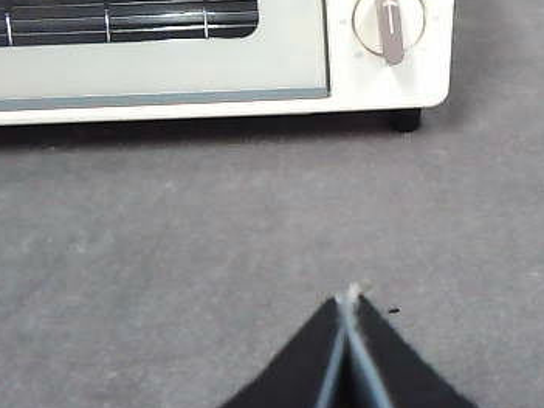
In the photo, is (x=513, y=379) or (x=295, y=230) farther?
(x=295, y=230)

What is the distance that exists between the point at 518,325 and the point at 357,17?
166 mm

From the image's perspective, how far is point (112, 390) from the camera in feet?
0.879

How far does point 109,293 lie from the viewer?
12.23 inches

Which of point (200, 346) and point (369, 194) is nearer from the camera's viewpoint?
point (200, 346)

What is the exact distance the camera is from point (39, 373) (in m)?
0.278

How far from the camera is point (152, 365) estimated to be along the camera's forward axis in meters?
0.276

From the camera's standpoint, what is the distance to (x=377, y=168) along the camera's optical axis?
37.5 cm

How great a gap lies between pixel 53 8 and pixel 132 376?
7.43 inches

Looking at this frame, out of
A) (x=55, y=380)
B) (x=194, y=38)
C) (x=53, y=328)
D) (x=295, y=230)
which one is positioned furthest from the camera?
(x=194, y=38)

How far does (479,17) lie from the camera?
1.762 feet

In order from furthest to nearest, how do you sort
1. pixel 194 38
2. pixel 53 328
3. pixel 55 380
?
pixel 194 38
pixel 53 328
pixel 55 380

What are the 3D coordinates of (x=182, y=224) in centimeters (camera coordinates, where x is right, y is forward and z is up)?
(-4.3, 34.7, -1.0)

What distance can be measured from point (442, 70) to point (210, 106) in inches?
4.90

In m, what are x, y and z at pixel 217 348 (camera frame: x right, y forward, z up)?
(-0.021, 0.280, -0.056)

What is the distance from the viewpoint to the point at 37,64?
370mm

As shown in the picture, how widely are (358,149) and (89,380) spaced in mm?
191

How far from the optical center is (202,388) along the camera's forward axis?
265 mm

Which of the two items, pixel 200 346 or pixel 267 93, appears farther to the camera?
pixel 267 93

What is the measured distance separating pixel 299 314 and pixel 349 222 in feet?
0.213

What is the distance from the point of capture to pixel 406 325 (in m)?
0.281

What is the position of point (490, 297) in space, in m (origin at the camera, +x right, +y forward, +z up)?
(0.092, 0.289, -0.040)

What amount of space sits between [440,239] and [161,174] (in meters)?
0.154
